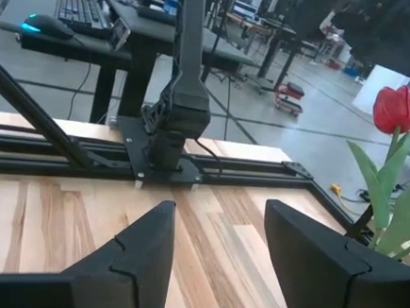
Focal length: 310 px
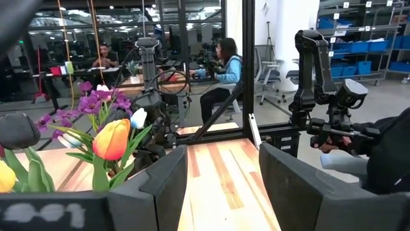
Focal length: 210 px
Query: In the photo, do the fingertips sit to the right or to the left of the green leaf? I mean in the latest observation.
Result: right
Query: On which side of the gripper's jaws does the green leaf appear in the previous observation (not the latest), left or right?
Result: right
